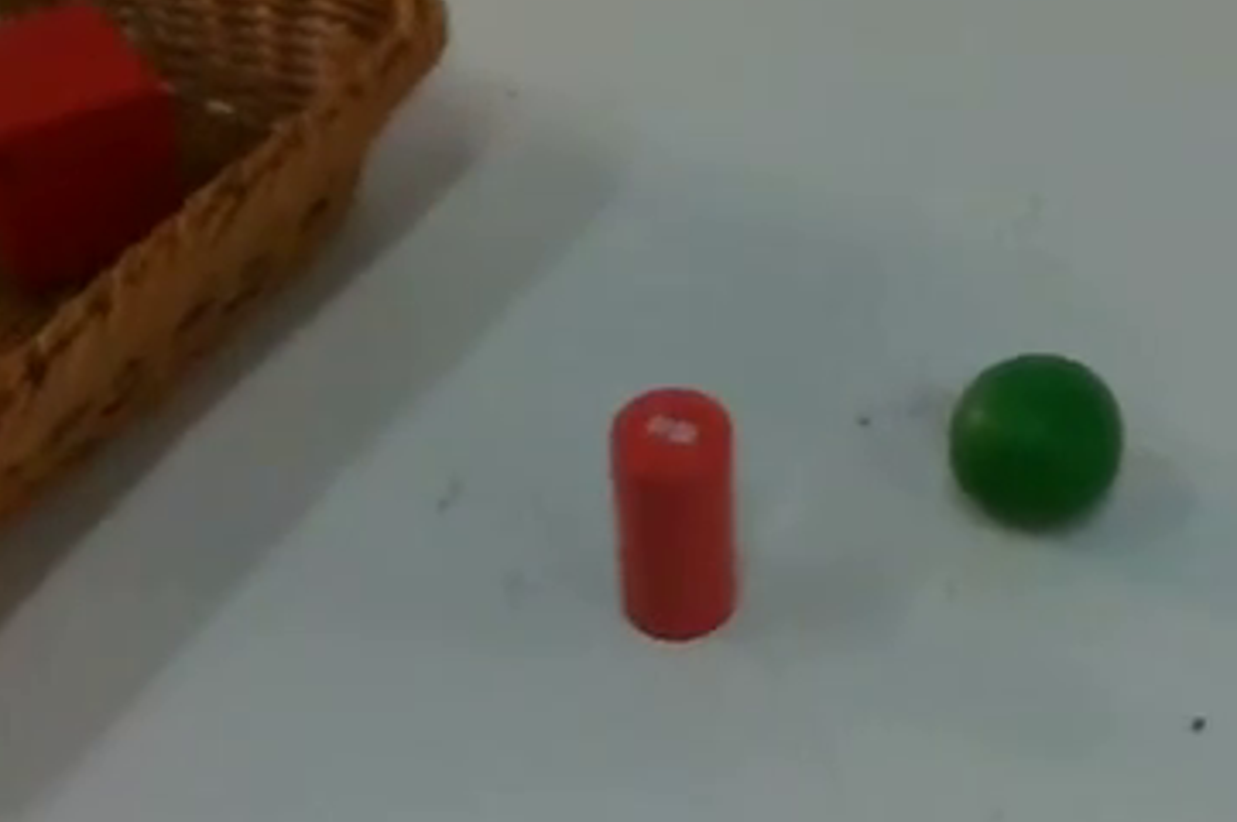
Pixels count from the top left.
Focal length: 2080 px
Input: Ignore everything else; how wide is the cylinder? [mm]
Output: 28 millimeters
Input: From this vantage point, how far off is the basket? [mm]
Output: 529 millimeters
